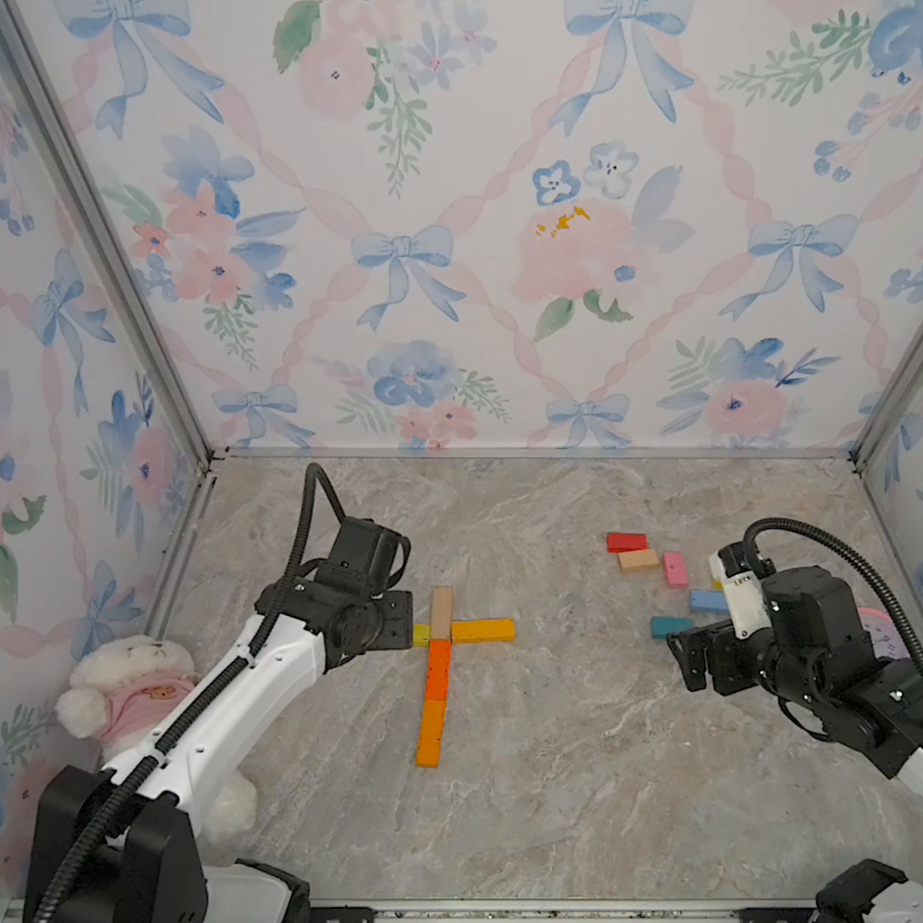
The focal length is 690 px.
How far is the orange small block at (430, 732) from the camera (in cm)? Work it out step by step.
Edge pixels: (430, 698), (430, 767)
True size ≈ 8.8 cm
Size in pixels = 767 - 698 = 69 px
Depth = focal length × true size / size in pixels = 690 × 8.8 / 69 = 88.0 cm
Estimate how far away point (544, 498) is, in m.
1.171
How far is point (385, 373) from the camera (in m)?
1.136
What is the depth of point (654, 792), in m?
0.863
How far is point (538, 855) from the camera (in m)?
0.816
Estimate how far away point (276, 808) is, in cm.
84.9
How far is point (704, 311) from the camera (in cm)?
104.7
